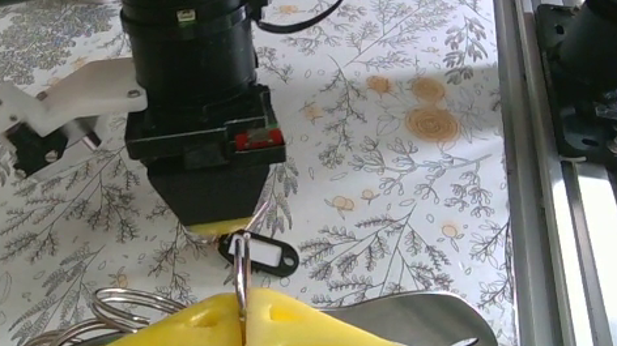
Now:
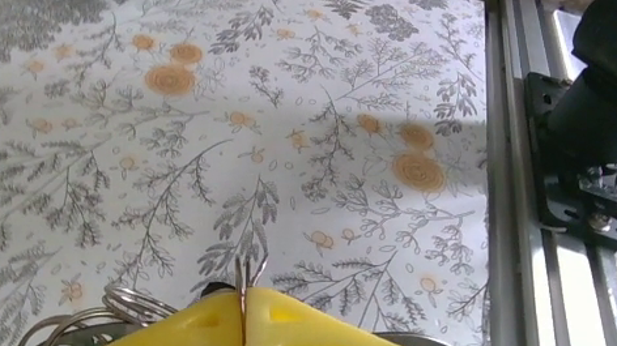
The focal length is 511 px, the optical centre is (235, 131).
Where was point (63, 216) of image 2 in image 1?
[102, 216]
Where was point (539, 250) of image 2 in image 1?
[559, 182]
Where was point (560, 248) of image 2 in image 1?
[581, 177]
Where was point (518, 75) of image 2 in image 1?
[528, 9]
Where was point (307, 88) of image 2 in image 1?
[315, 59]
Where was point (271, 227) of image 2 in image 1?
[293, 199]
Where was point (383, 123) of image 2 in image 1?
[393, 81]
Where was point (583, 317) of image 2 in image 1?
[608, 241]
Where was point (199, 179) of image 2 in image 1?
hidden
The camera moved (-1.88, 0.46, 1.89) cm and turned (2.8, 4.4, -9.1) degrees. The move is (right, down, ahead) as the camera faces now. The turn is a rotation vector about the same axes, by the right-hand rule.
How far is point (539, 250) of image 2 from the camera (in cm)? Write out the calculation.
Same point in image 1: (559, 182)
Lens distortion: small
Without the rotation = (559, 182) rotated by (-2.8, -4.4, 9.1) degrees = (496, 250)
Shift in x = 496 - 539 = -43 px
Pixels from centre = 496 - 235 = 261 px
Depth = (focal length × move right - pixels from centre × move ahead) / shift = (511 × (-1.88) - 261 × 1.89) / (-43) = (-960.68 - 493.29) / (-43) = -1453.97 / (-43) = 33.8 cm
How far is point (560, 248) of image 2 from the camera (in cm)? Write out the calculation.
Same point in image 1: (581, 177)
Lens distortion: small
Without the rotation = (581, 177) rotated by (-2.8, -4.4, 9.1) degrees = (516, 249)
Shift in x = 516 - 560 = -44 px
Pixels from centre = 516 - 235 = 281 px
Depth = (focal length × move right - pixels from centre × move ahead) / shift = (511 × (-1.88) - 281 × 1.89) / (-44) = (-960.68 - 531.09) / (-44) = -1491.77 / (-44) = 33.9 cm
